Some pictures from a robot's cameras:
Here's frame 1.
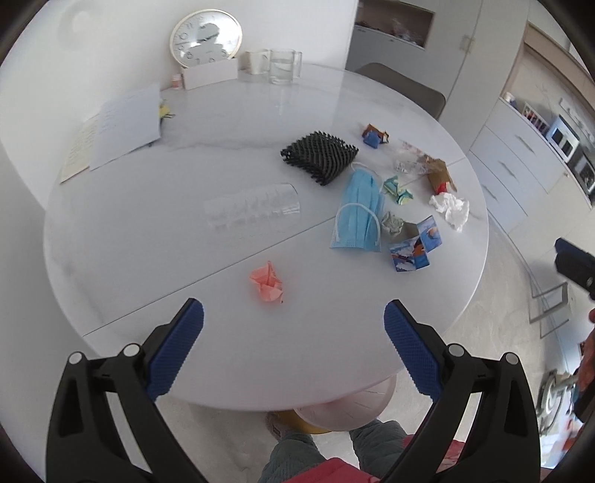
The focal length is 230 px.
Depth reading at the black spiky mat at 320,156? ~0.378m
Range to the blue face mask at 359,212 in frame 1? ~0.312m
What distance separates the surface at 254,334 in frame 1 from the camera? ~0.246m
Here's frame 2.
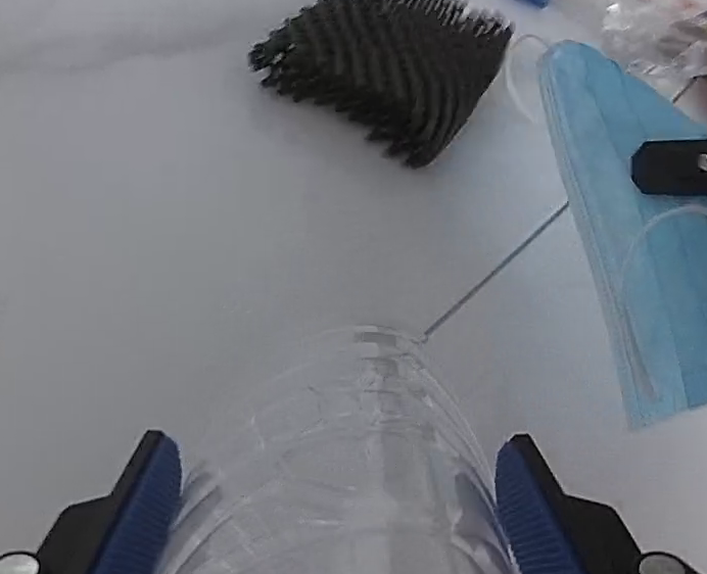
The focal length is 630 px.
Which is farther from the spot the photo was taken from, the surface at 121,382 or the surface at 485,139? the surface at 485,139
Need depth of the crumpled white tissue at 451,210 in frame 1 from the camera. ~0.370m
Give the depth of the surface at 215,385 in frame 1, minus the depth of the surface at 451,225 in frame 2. -0.068m
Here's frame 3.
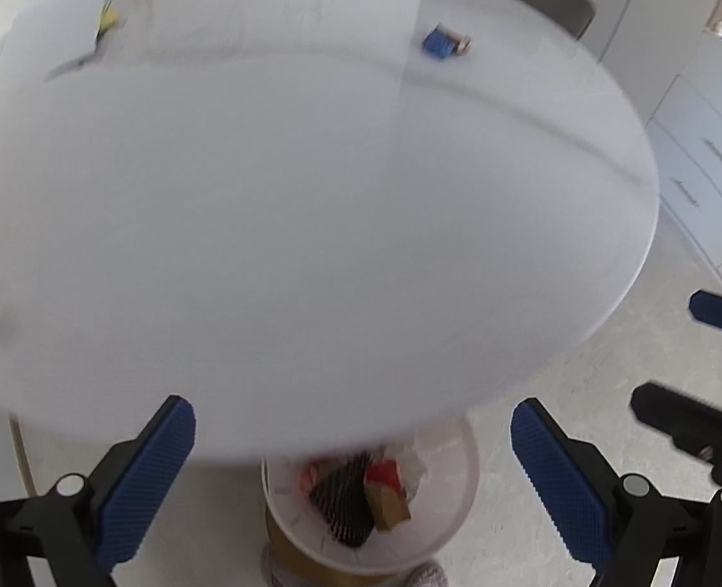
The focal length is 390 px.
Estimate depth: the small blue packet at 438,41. ~0.418m
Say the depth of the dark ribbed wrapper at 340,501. ~0.490m
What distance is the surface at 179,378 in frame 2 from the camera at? ~0.222m
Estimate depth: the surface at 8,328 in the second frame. ~0.222m
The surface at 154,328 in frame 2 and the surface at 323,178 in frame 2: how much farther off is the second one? ~0.051m
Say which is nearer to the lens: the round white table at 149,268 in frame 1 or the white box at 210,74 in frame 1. the round white table
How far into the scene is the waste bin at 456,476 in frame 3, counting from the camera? ~0.456m
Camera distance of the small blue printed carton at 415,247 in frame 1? ~0.274m
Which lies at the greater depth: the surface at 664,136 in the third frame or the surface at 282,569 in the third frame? the surface at 664,136 in the third frame
